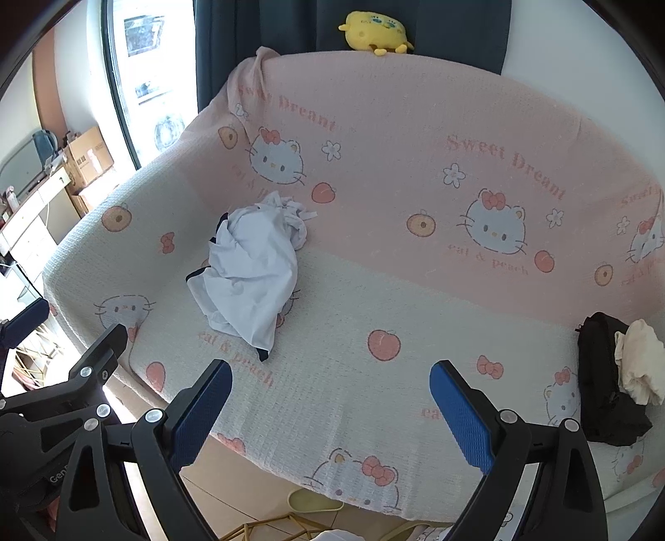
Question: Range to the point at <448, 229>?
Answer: The camera sees the point at <448, 229> at a depth of 55.3 cm.

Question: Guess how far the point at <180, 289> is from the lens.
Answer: The point at <180, 289> lies at roughly 47.4 cm from the camera.

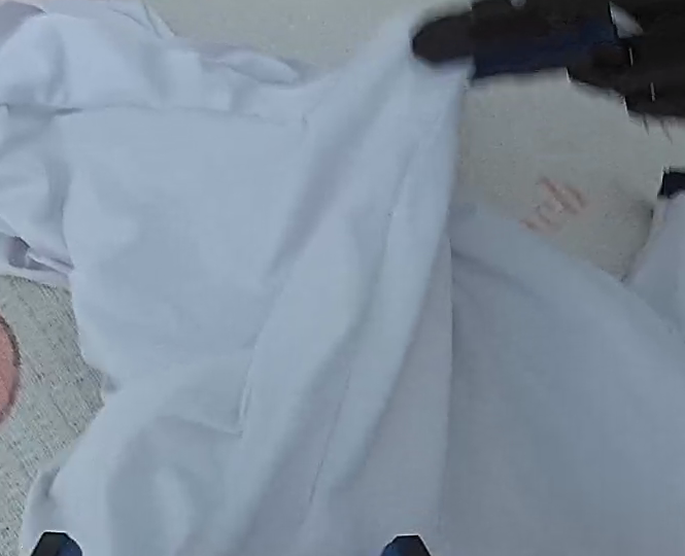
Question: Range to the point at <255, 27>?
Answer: The camera sees the point at <255, 27> at a depth of 36.7 cm.

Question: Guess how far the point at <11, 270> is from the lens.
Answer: The point at <11, 270> lies at roughly 24.7 cm from the camera.

